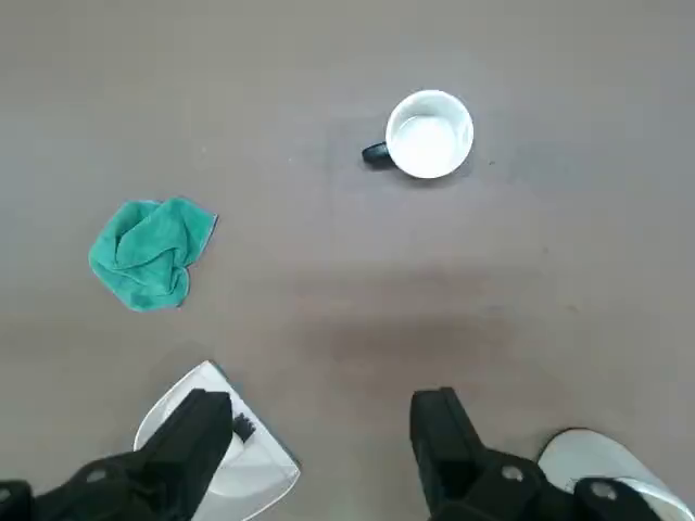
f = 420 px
How far does the green cloth seen at (141, 254) lie from the point of view of this shot in centimetres? -> 54.2 centimetres.
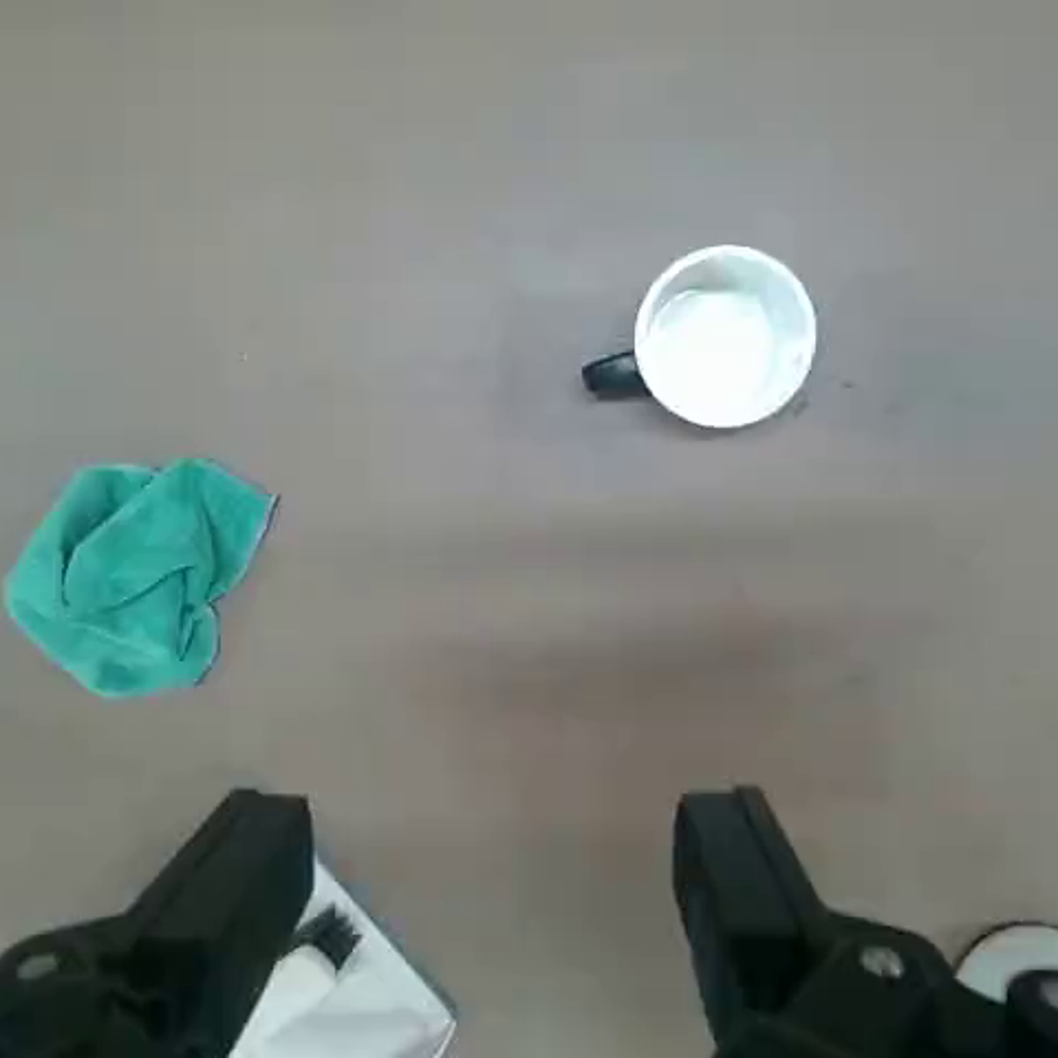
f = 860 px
How far does the green cloth seen at (113, 585) lie from the point of view of this shot in centimetres? -> 51.9 centimetres.
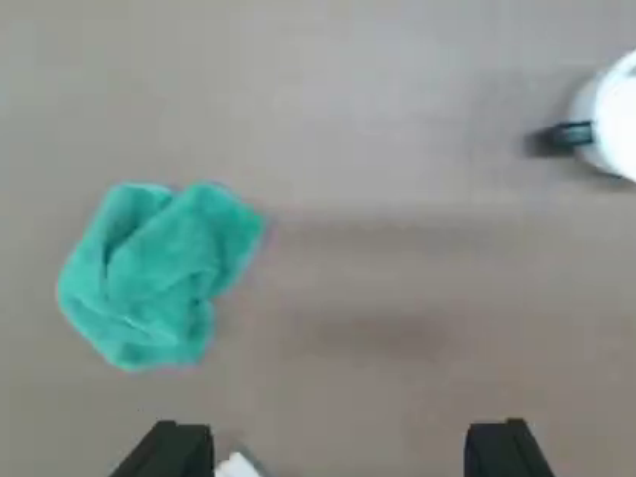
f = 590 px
How far does the green cloth seen at (159, 251) lie from the point of view of this shot in centimetres? -> 44.9 centimetres.
